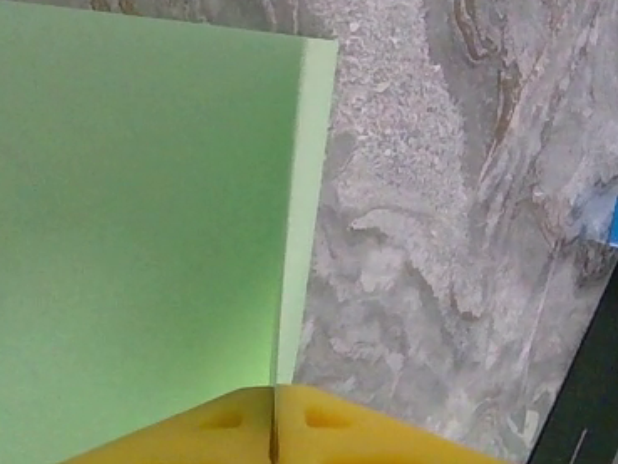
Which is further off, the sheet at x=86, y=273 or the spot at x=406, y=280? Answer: spot at x=406, y=280
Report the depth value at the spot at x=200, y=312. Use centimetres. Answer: 9.5
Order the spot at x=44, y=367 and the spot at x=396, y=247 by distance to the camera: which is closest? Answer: spot at x=44, y=367
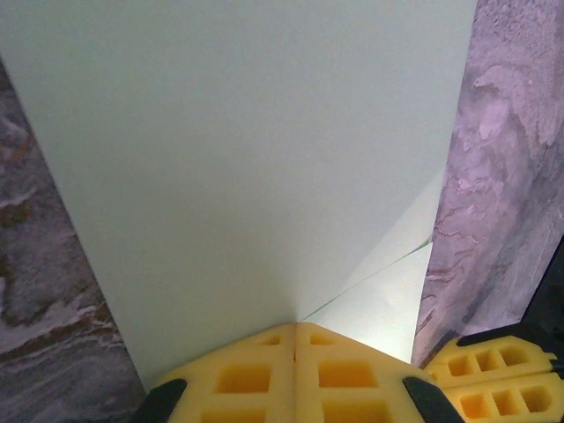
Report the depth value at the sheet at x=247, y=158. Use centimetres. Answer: 6.6
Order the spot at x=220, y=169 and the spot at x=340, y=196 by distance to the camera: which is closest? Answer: spot at x=220, y=169
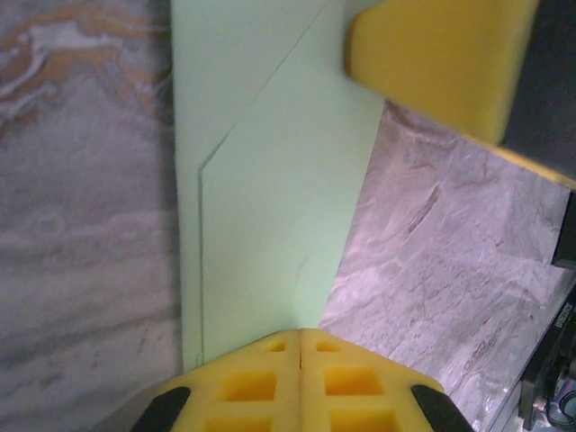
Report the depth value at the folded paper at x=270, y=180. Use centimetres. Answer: 7.8
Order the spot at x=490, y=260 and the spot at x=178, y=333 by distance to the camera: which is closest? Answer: spot at x=178, y=333
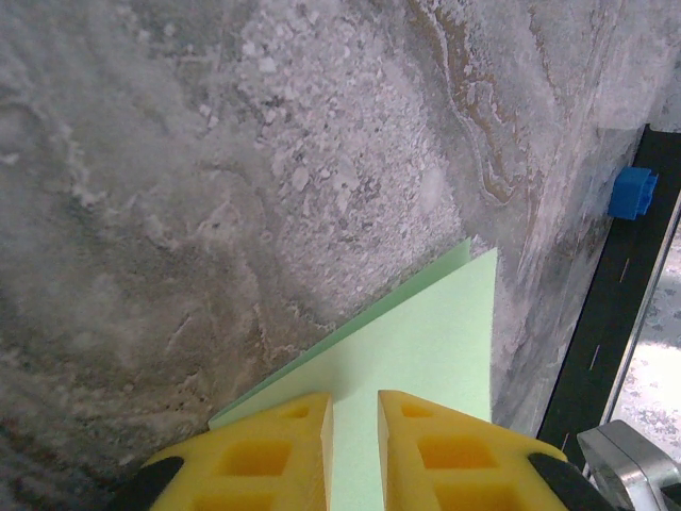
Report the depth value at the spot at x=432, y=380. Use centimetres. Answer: 14.4
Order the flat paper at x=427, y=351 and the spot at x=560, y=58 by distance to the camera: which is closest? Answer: flat paper at x=427, y=351
